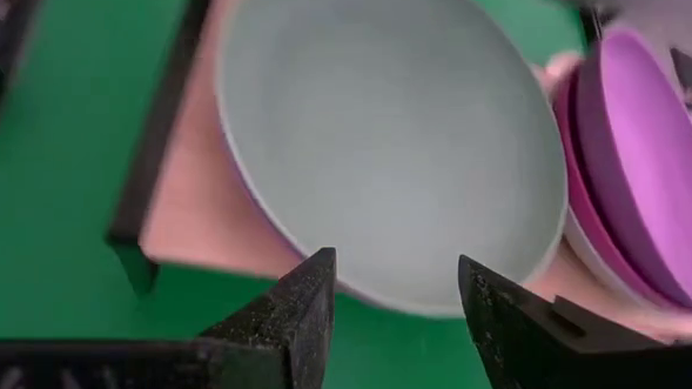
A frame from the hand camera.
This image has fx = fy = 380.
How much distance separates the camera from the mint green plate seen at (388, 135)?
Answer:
Looks like 22.3cm.
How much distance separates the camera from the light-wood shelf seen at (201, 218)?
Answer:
Looks like 17.0cm.
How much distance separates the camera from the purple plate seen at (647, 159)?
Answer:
Looks like 29.4cm.
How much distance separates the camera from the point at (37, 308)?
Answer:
Looks like 25.2cm.
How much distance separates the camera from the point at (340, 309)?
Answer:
Looks like 33.5cm.
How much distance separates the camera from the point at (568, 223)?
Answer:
Looks like 23.2cm.
